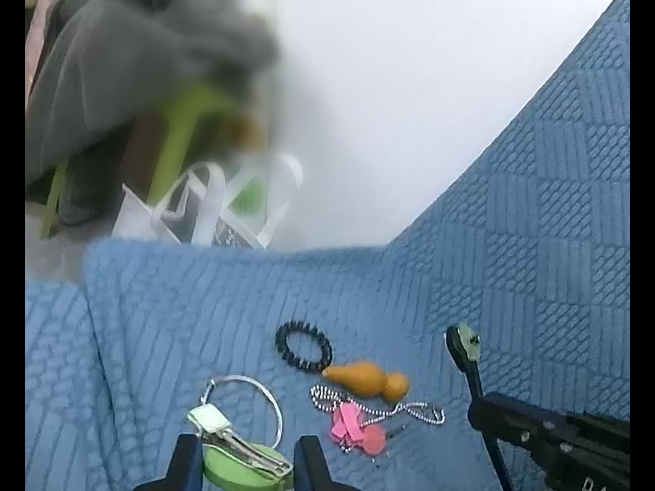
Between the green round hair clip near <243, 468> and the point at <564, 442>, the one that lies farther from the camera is the point at <564, 442>.
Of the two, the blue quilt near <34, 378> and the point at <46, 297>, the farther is the point at <46, 297>.
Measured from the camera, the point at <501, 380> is 17 inches away.
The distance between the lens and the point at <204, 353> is 12 inches.
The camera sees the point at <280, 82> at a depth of 35 inches.
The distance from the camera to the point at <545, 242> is 17 inches.
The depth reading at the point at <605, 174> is 15 inches.
